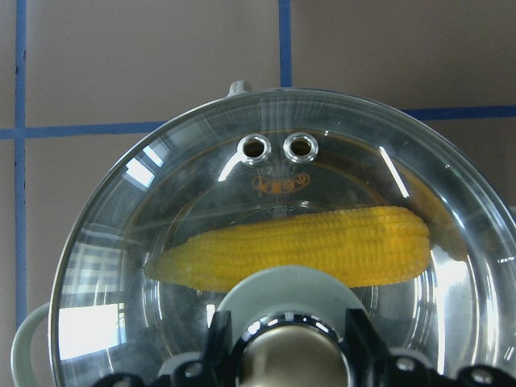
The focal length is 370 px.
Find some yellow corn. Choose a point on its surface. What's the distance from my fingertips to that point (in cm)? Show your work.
Where the fingertips would meet: pixel (288, 331), depth ≈ 16.0 cm
Yellow corn: pixel (375, 245), depth ≈ 22.0 cm
Forward = object depth - fingertip depth = 22.0 - 16.0 = 6.0 cm
Right of the fingertips ≈ 5.6 cm
Down from the fingertips ≈ -2.8 cm
Distance = sqrt(forward^2 + right^2 + down^2) = sqrt(6.0^2 + 5.6^2 + (-2.8)^2) = 8.7 cm
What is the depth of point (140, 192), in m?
0.207
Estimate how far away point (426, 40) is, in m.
0.319
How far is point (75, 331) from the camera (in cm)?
18.9
